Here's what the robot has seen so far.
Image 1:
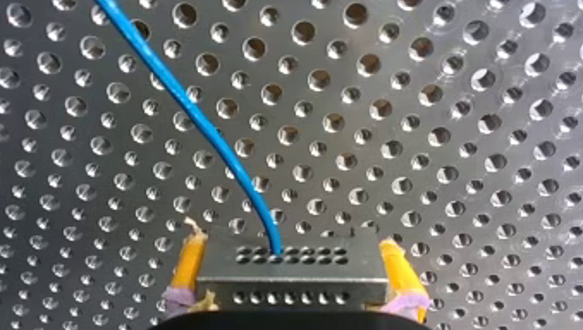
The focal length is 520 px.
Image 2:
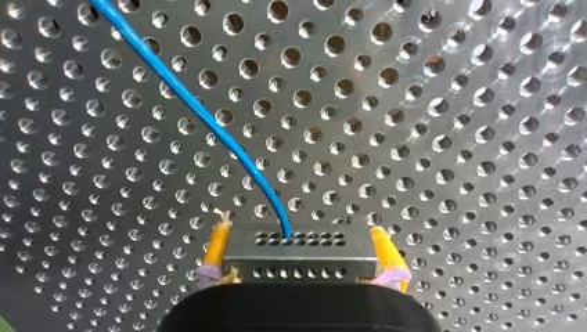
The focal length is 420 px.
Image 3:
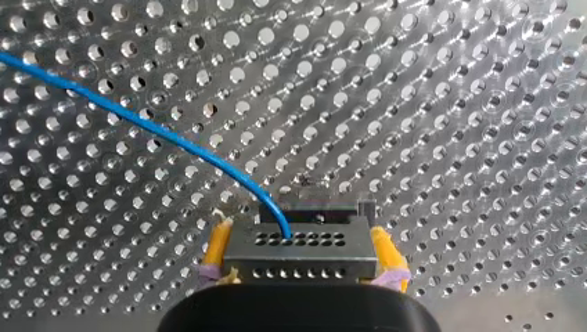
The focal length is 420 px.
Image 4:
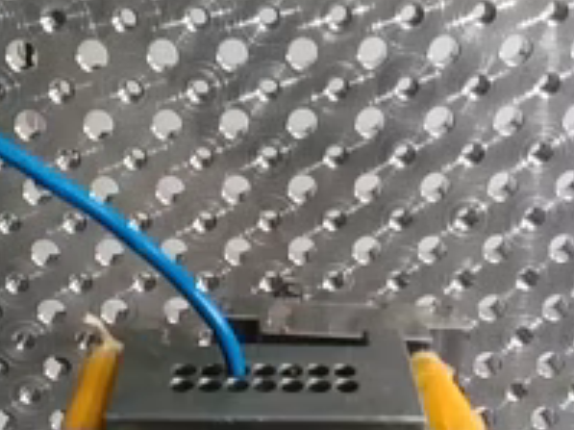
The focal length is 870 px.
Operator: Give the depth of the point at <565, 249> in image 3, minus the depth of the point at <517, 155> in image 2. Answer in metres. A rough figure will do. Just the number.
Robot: 0.09
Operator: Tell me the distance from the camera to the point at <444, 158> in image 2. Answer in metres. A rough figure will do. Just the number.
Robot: 0.21
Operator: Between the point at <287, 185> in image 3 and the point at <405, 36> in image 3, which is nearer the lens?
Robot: point at <405, 36> in image 3
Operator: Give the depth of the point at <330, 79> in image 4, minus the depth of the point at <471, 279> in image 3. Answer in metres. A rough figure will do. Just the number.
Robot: -0.05
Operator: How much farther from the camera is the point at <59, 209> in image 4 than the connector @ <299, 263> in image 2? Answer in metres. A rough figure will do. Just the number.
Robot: 0.15
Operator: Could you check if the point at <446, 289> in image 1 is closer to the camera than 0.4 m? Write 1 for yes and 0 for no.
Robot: 1
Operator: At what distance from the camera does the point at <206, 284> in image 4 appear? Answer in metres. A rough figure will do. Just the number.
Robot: 0.27
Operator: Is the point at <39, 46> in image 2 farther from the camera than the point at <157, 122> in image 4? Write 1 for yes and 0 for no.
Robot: 0
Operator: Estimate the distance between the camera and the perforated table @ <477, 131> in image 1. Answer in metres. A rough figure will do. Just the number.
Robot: 0.21
